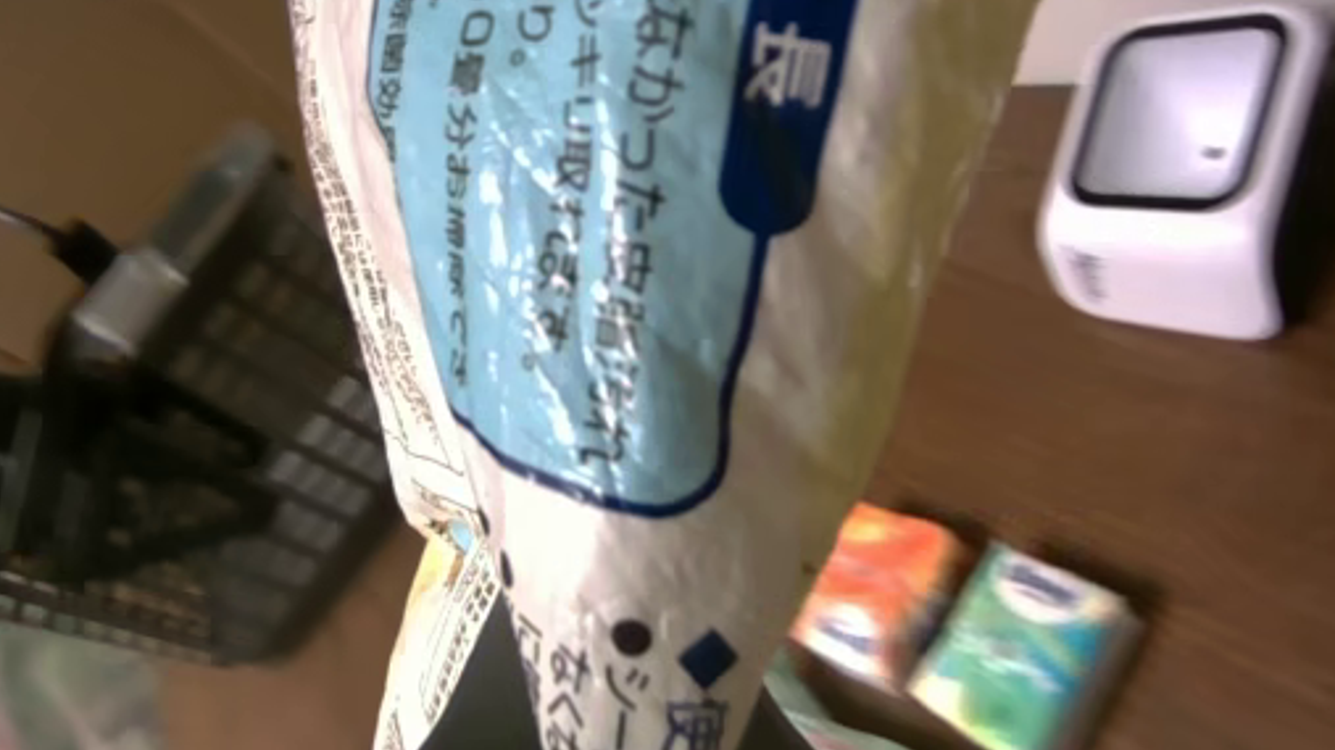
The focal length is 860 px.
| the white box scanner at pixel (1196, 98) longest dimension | 0.134 m |
